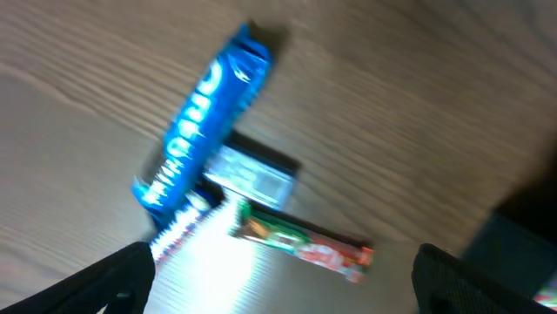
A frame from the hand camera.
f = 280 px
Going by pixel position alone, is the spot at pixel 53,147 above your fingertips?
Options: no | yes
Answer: yes
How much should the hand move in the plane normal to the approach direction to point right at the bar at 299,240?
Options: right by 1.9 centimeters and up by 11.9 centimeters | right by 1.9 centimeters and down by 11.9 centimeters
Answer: right by 1.9 centimeters and down by 11.9 centimeters
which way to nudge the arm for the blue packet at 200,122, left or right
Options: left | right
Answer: left
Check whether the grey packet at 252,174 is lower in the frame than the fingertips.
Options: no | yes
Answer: no
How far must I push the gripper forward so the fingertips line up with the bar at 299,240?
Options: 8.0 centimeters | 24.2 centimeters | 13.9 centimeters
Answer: 13.9 centimeters
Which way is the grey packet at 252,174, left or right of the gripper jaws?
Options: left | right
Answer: left
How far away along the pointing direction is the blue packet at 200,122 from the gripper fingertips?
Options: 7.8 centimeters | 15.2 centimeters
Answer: 15.2 centimeters
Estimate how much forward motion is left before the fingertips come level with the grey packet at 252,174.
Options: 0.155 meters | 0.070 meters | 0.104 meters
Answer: 0.155 meters
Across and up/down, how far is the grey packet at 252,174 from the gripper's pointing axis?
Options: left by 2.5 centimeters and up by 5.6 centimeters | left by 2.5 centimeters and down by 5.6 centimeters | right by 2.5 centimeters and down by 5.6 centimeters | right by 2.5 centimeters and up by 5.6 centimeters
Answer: left by 2.5 centimeters and down by 5.6 centimeters
